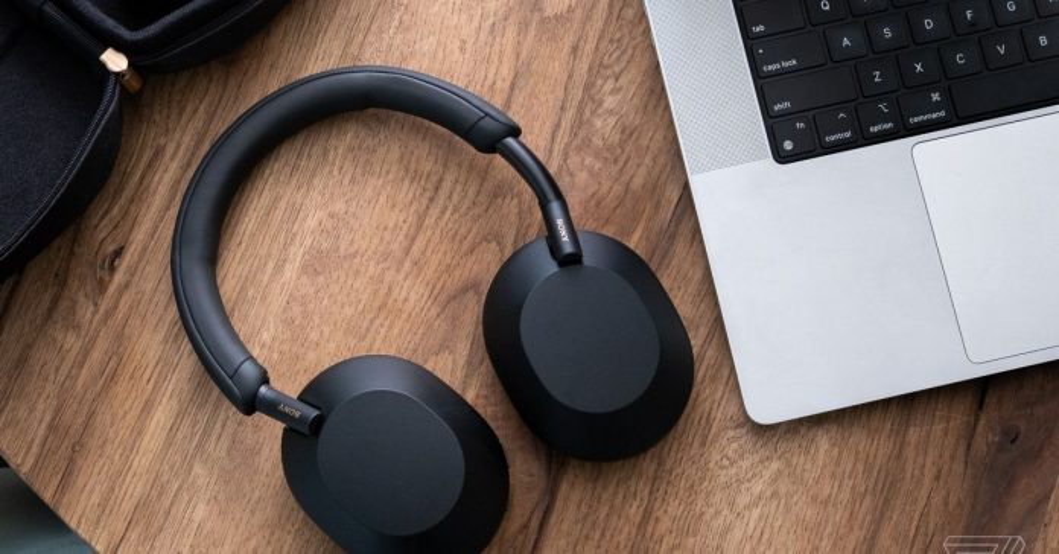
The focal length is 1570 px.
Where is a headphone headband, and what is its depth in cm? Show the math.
Location: (276, 131)
Endpoints: (178, 305), (473, 95)
Apparent size = sqrt((473 - 178)^2 + (305 - 95)^2) = 362 px
True size ≈ 15.5 cm
Depth = focal length * true size / apparent size = 1570 * 15.5 / 362 = 67.2 cm
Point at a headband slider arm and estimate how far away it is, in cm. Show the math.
Location: (288, 410)
Endpoints: (257, 393), (318, 426)
Apparent size = sqrt((318 - 257)^2 + (426 - 393)^2) = 69 px
True size ≈ 2.8 cm
Depth = focal length * true size / apparent size = 1570 * 2.8 / 69 = 63.7 cm
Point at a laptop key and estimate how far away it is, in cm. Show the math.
Location: (810, 92)
Endpoints: (766, 99), (854, 82)
Apparent size = sqrt((854 - 766)^2 + (99 - 82)^2) = 90 px
True size ≈ 3.9 cm
Depth = focal length * true size / apparent size = 1570 * 3.9 / 90 = 68.0 cm
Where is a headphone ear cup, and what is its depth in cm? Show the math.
Location: (589, 347)
Endpoints: (519, 250), (656, 442)
Apparent size = sqrt((656 - 519)^2 + (442 - 250)^2) = 236 px
True size ≈ 9.7 cm
Depth = focal length * true size / apparent size = 1570 * 9.7 / 236 = 64.5 cm
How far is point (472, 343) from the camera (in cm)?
69.0
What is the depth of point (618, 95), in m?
0.706
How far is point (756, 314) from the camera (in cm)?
67.7
